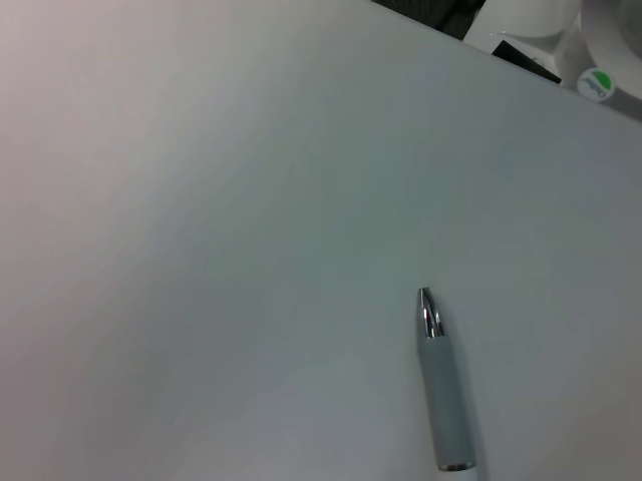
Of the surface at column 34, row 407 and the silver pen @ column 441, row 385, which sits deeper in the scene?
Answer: The surface at column 34, row 407
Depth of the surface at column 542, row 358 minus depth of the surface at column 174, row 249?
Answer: Approximately -3.0cm
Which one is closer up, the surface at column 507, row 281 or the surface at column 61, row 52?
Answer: The surface at column 507, row 281
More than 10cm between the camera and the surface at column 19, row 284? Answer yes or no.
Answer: Yes
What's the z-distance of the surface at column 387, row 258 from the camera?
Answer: Approximately 21.0cm
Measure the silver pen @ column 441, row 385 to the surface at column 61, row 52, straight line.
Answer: Approximately 19.4cm
